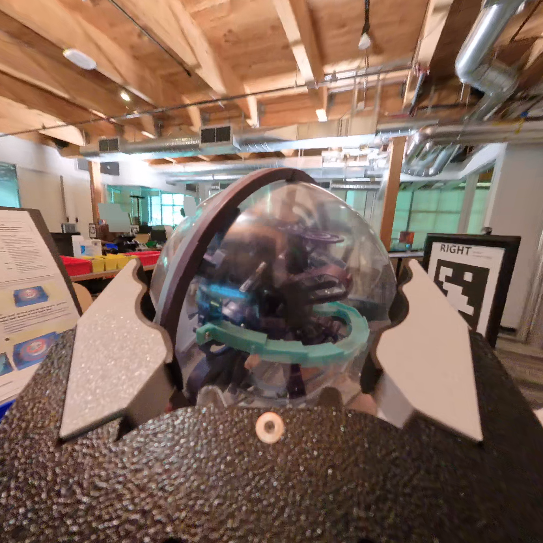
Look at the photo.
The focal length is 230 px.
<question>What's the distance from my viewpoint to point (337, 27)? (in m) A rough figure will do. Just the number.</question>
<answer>2.54</answer>
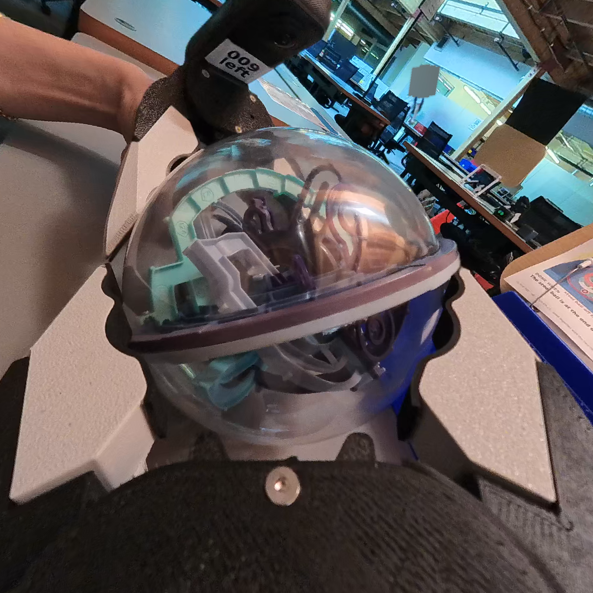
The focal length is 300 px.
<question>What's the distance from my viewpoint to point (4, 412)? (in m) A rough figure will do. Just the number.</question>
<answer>0.06</answer>
